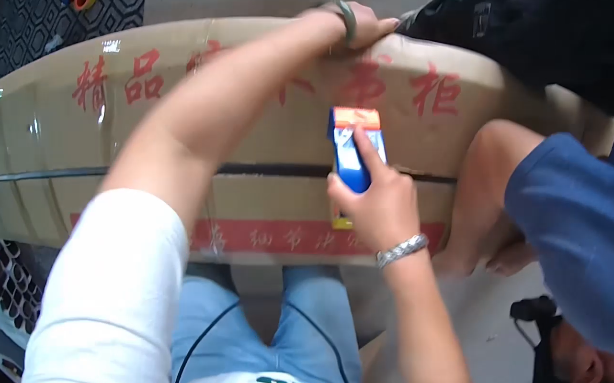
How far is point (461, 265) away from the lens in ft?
1.540

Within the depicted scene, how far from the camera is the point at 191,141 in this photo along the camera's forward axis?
0.707ft

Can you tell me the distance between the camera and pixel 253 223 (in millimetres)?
467

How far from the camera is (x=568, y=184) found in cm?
18.4

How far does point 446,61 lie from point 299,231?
1.115ft

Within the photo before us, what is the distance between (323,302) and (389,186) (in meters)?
0.318

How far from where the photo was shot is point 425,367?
0.866ft

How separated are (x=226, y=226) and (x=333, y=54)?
0.991 ft

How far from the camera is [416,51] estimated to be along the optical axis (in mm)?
349

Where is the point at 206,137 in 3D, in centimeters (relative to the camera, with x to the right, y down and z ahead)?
(-8.2, -4.4, 22.7)

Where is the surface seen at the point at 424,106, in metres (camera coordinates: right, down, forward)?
(0.157, -0.123, 0.376)

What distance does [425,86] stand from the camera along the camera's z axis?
0.361m

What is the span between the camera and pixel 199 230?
0.474 meters

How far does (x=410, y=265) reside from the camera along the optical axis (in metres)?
0.276

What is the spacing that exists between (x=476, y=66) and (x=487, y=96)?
50 mm

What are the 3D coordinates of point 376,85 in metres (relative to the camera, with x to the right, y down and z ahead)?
(0.087, -0.143, 0.369)
